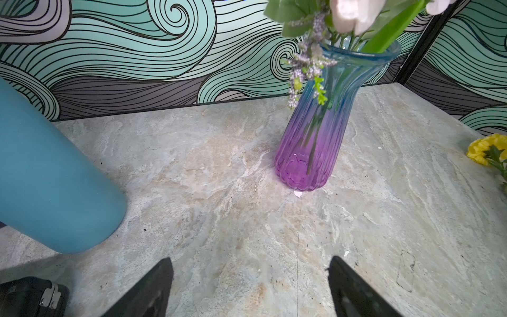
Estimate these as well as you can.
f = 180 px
Looking at this frame, how far are the fingertips from the vase at pixel <307, 154>? 20.5 centimeters
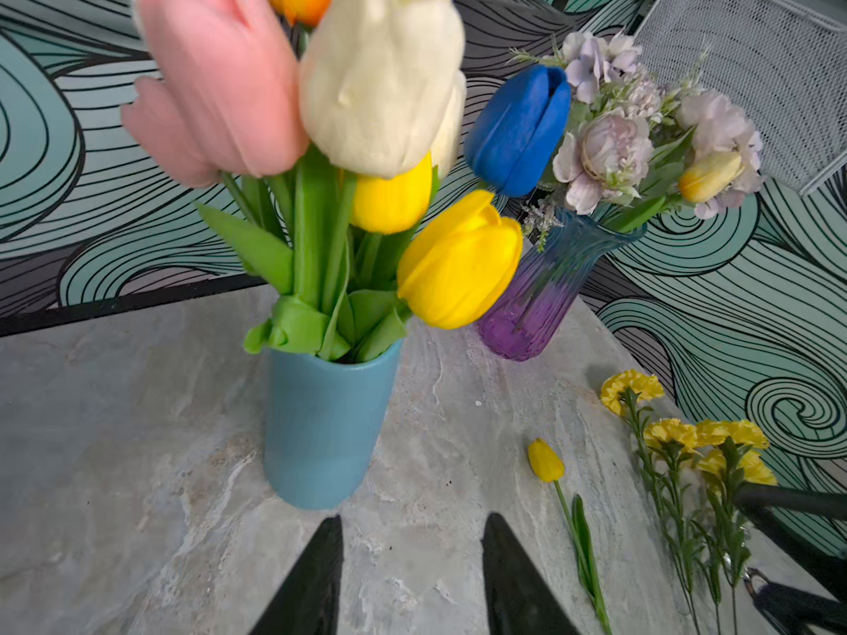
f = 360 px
Looking at this frame, how far are the fingertips from the broad green leaf at pixel <254, 243>? 9.7 centimeters
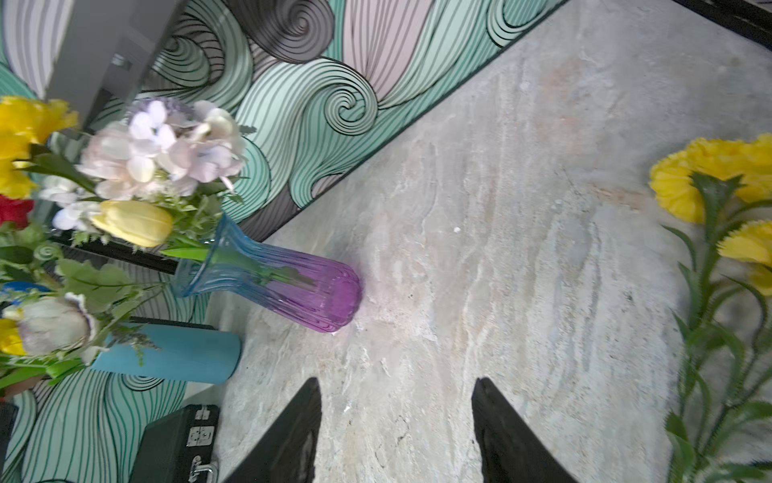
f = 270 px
Looking at this frame, how far are the fingertips from the broad green leaf at pixel <679, 234>? 28.6 centimeters
